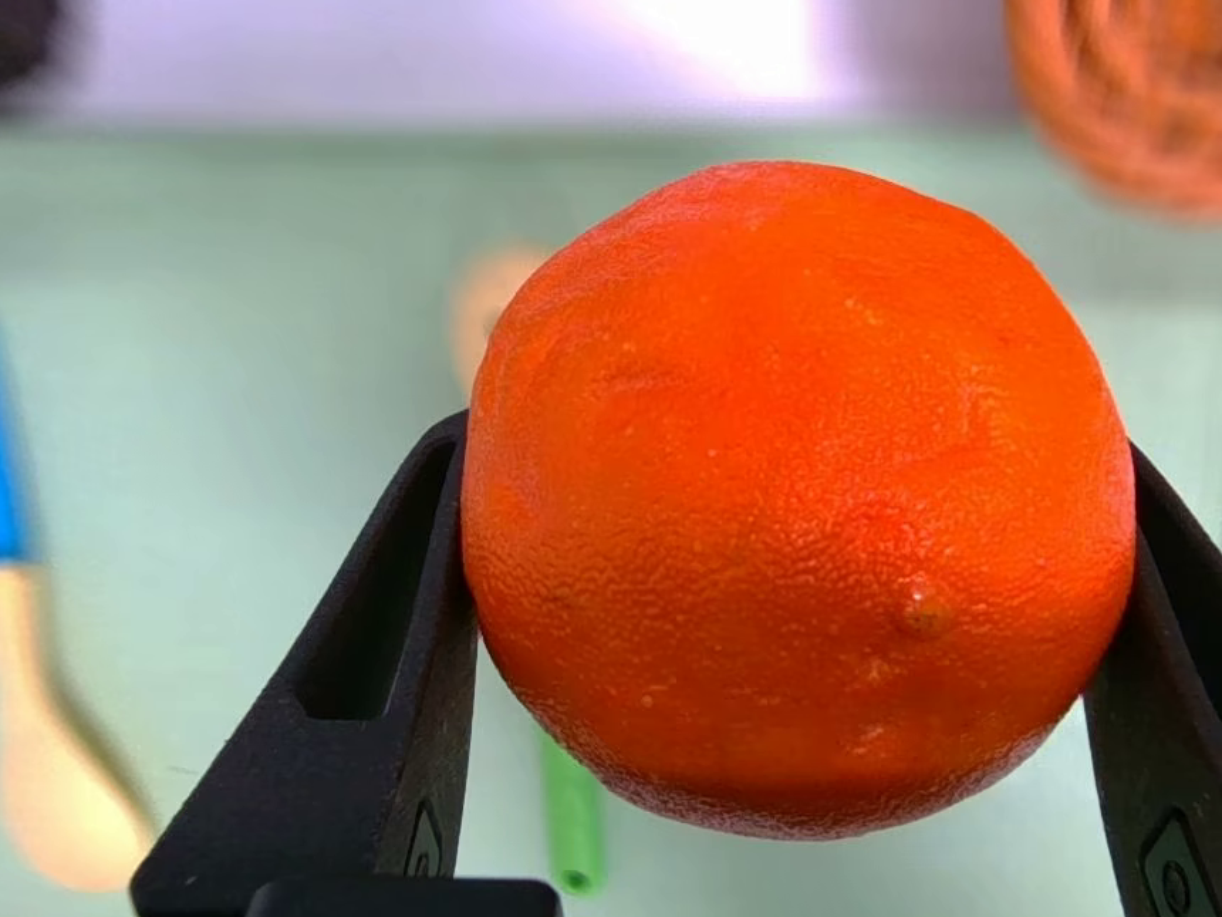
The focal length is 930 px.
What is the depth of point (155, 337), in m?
0.259
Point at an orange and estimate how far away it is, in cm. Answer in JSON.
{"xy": [799, 512], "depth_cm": 6.8}
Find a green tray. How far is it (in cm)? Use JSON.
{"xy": [212, 275], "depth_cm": 25.5}
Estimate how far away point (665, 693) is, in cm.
7.4
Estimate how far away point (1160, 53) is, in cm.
21.5
